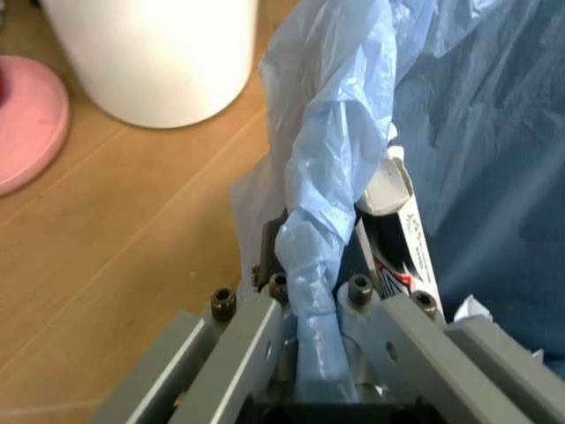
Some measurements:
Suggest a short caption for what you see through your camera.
Gripper holding blue plastic
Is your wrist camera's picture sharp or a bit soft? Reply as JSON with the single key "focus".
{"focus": "a bit soft"}
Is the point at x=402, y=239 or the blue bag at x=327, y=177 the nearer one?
the blue bag
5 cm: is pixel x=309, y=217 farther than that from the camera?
yes
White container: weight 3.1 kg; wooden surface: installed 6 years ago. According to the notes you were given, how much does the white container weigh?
The white container weighs 3.1 kg.
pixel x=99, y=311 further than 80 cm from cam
no
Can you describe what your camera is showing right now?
My gripper's jaws are closed around twisted translucent blue plastic above a wooden surface, with a white container and a pink round object at the upper left and a black-and-white carton and darker blue plastic on the right.
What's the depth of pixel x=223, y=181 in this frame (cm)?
48.7 cm
